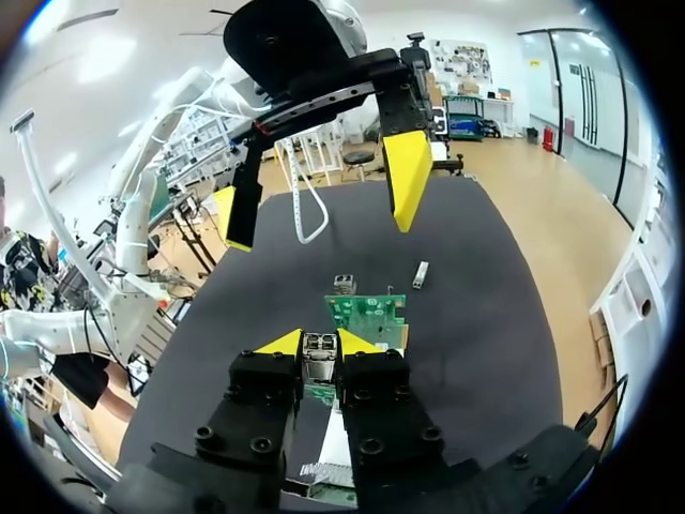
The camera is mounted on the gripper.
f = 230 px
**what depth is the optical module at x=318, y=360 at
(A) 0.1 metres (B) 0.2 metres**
A

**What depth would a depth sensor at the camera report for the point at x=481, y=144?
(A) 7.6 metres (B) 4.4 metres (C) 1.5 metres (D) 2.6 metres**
D

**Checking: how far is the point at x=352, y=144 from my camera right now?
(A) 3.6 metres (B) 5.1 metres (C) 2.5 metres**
A

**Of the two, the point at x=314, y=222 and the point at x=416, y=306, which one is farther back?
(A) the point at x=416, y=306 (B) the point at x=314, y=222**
B

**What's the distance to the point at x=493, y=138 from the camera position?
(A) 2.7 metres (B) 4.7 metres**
A

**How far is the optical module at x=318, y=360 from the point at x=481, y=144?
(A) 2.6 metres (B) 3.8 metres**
B

